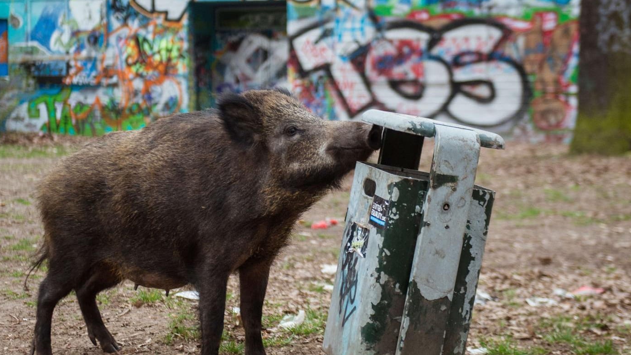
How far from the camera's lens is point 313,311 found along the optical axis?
553 cm

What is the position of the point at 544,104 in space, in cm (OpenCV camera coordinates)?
(499, -160, 1605)

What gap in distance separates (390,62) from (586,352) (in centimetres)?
1243

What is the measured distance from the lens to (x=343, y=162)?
3799 millimetres

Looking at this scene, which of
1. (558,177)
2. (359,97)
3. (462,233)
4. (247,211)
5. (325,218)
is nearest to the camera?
(462,233)

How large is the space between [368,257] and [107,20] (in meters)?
16.0

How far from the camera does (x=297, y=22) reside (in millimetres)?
17128

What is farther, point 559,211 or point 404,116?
point 559,211

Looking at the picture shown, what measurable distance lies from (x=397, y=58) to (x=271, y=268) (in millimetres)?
10582

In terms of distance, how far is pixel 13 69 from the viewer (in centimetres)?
1800

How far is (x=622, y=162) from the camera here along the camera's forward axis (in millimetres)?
12394

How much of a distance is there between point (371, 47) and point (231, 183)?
1321 centimetres

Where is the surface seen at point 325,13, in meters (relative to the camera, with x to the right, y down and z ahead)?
(0.24, -3.79, 16.93)

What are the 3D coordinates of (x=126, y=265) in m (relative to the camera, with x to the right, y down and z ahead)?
(-1.12, 0.52, 4.38)

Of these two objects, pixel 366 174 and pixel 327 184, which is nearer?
pixel 366 174

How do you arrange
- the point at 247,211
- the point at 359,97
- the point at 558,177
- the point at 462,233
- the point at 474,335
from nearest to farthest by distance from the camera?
1. the point at 462,233
2. the point at 247,211
3. the point at 474,335
4. the point at 558,177
5. the point at 359,97

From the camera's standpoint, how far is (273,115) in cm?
412

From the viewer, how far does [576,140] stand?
1340 cm

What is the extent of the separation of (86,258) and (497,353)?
8.75ft

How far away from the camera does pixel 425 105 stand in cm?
1671

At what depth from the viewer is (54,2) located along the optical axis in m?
17.8

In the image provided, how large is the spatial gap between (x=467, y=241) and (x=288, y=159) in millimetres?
1124
